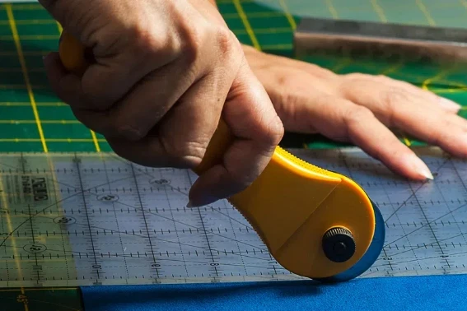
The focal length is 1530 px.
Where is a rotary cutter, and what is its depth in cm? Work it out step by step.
Pixel: (294, 206)
Edge pixels: (59, 45), (373, 260)
Size in pixels = √((373 - 59)² + (260 - 45)²) = 381 px
True size ≈ 16.3 cm
Depth = focal length · true size / size in pixels = 1530 · 16.3 / 381 = 65.5 cm
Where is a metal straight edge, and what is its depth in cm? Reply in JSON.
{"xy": [413, 50], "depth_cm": 87.0}
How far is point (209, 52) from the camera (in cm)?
56.6
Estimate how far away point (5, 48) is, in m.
0.87
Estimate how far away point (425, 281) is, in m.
0.68
